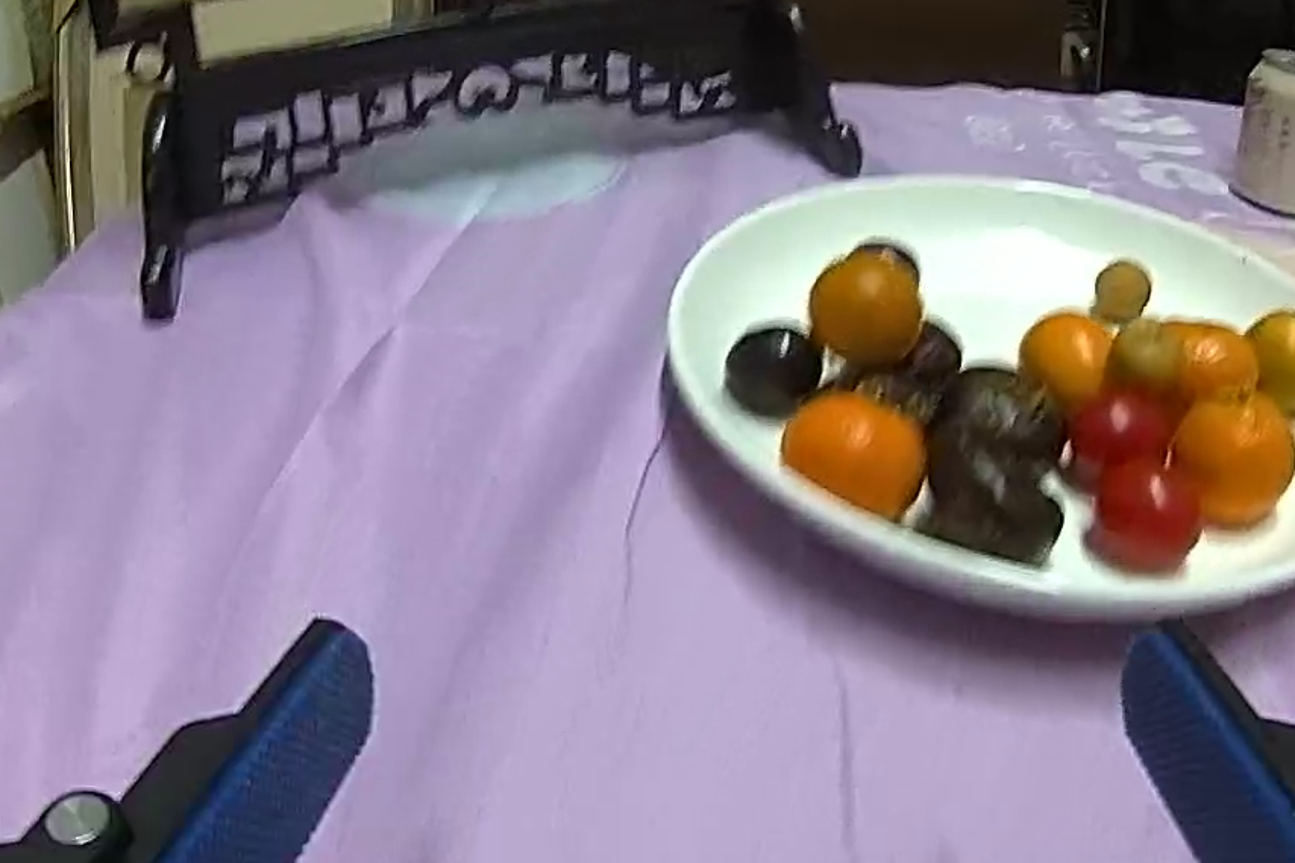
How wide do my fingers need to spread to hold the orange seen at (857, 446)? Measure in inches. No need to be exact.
1 inch
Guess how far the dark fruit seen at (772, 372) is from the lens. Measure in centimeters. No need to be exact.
29 centimeters
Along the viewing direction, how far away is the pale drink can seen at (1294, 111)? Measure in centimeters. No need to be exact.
46 centimeters
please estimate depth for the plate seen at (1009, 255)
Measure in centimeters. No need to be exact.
40 centimeters
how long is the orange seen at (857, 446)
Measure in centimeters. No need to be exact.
4 centimeters
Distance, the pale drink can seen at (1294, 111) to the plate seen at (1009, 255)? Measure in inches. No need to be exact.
9 inches
